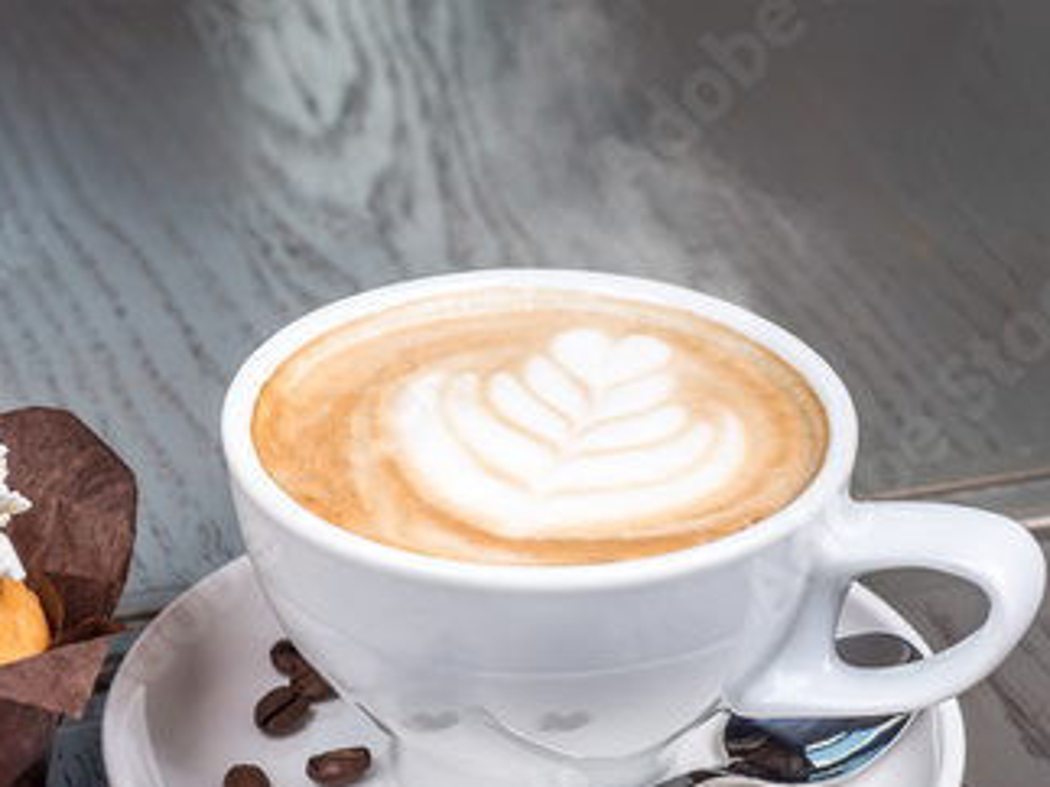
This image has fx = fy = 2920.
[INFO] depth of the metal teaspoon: 53.3cm
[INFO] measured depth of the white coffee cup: 47.7cm
